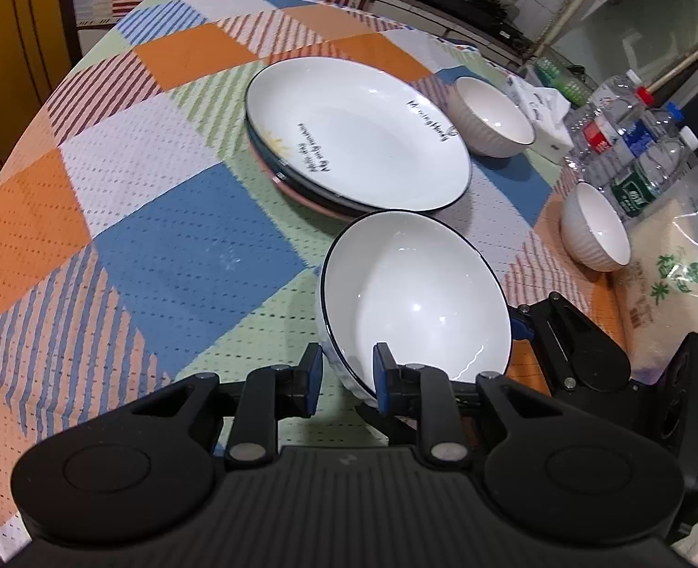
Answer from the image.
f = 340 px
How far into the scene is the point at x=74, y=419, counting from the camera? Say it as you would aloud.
Fifteen centimetres.
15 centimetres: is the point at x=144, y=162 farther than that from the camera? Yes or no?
Yes.
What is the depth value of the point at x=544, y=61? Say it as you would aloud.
Forty-eight centimetres.
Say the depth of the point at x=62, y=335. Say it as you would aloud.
Seventeen centimetres.
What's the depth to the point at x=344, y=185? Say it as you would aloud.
Twenty-six centimetres.
